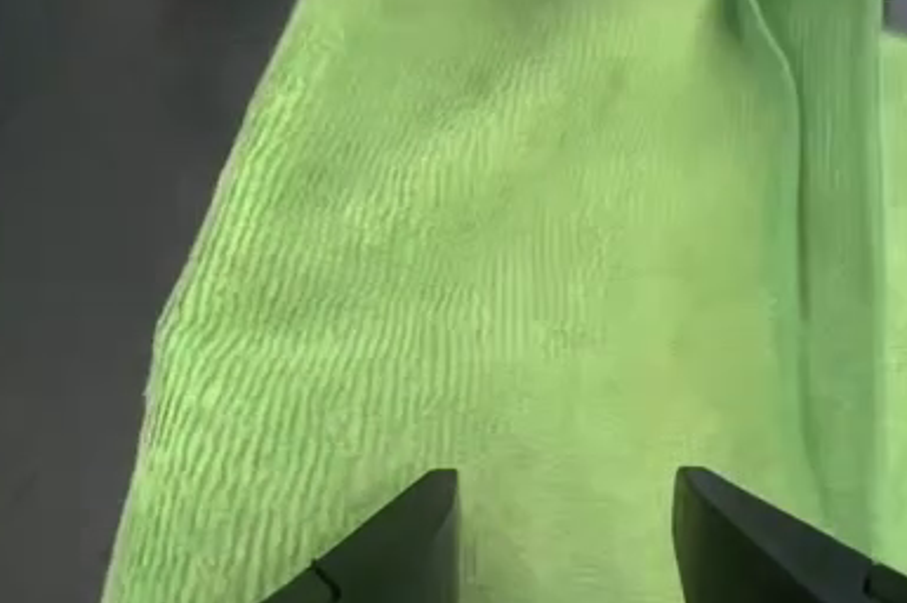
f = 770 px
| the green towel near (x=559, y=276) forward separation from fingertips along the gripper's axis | 6.0 centimeters |
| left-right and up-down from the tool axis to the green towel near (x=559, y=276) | right 0.2 centimeters; up 2.0 centimeters |
